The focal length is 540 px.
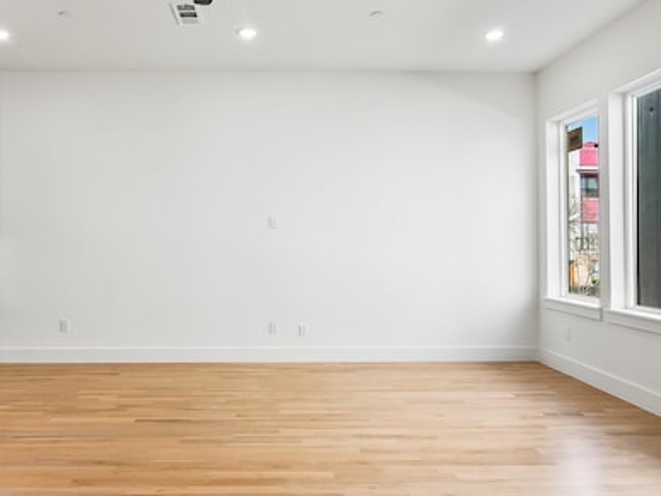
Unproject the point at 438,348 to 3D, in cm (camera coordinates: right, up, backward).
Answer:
(105, -100, -562)

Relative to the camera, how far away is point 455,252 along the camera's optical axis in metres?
5.67

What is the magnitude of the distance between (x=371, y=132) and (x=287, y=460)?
357cm

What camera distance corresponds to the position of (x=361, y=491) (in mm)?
2587

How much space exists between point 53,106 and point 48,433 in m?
3.40

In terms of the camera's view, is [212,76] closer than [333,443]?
No

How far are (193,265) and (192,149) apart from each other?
1170 mm

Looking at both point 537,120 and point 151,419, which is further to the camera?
point 537,120

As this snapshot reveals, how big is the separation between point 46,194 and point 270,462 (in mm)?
3781

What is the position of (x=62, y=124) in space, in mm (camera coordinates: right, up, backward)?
(-2703, 1246, -5185)

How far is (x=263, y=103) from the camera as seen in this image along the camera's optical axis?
5.42 meters

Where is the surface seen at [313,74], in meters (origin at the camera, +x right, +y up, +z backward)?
(-0.19, 1.75, -5.48)

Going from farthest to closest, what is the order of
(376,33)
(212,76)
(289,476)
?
(212,76)
(376,33)
(289,476)

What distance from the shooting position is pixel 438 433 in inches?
136

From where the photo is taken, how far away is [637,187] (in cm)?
447

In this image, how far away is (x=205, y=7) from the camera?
3.85 m

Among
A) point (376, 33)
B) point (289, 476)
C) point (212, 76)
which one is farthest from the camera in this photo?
point (212, 76)

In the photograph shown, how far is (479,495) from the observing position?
103 inches

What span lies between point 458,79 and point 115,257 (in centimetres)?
390

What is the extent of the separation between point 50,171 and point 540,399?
482cm

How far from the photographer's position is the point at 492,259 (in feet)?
18.7

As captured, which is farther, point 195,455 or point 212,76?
point 212,76

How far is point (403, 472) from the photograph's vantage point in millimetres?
2827
